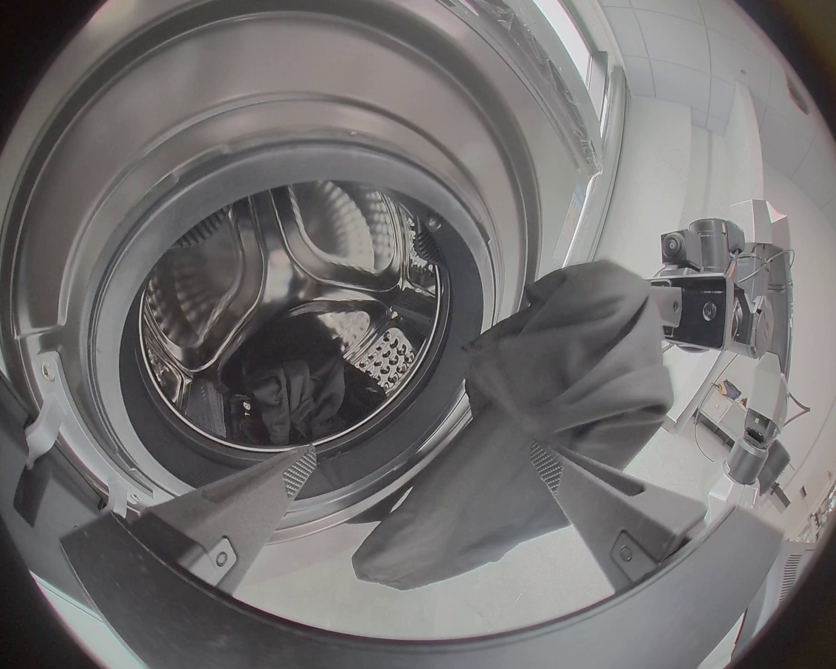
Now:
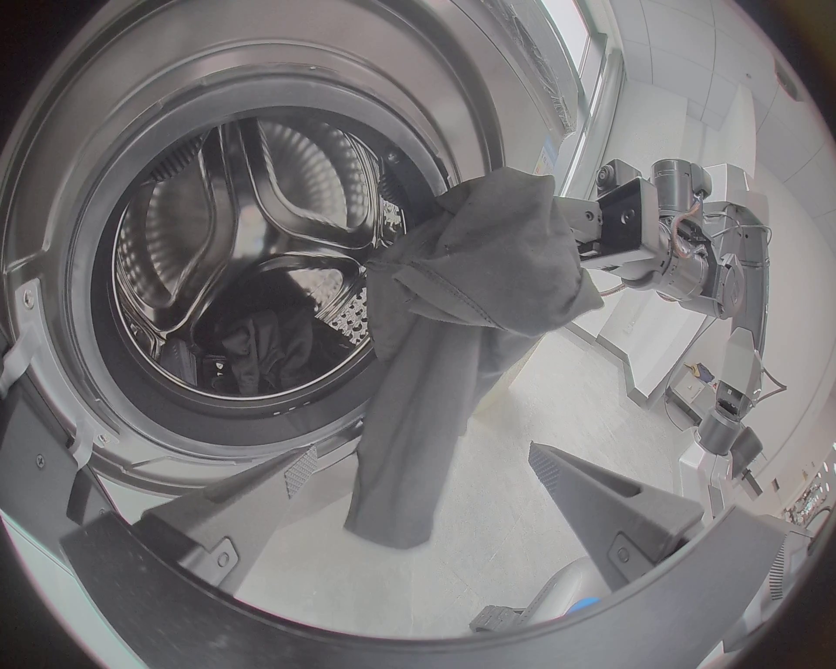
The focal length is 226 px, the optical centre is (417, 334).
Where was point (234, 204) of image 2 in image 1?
[262, 246]
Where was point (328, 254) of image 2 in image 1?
[355, 298]
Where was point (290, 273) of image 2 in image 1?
[318, 317]
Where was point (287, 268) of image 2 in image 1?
[315, 313]
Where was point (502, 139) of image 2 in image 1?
[538, 193]
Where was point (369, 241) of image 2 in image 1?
[395, 284]
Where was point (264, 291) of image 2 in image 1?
[293, 334]
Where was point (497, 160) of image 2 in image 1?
[533, 214]
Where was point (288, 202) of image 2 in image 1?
[316, 247]
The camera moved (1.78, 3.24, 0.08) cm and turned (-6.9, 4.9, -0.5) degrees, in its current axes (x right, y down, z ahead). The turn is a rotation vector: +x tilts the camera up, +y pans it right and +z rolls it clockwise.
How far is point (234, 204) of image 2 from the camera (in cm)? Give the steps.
In image 1: (262, 246)
Lens distortion: too large to triangulate
Depth by eye: about 24.8 cm
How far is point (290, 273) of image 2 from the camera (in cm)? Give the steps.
In image 1: (318, 317)
Lens distortion: too large to triangulate
Depth by eye: about 39.3 cm
